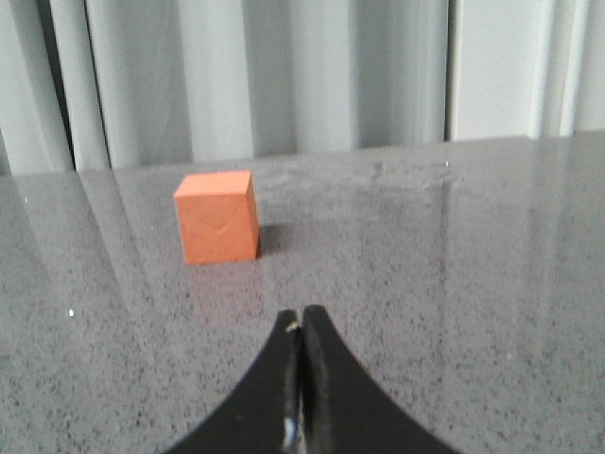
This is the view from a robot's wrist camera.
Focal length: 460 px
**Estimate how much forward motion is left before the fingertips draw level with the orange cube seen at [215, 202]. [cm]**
26.2 centimetres

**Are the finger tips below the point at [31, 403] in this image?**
No

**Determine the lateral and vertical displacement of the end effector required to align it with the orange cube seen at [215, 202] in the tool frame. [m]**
Left 0.074 metres, then down 0.053 metres

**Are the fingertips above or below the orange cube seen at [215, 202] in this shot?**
Below

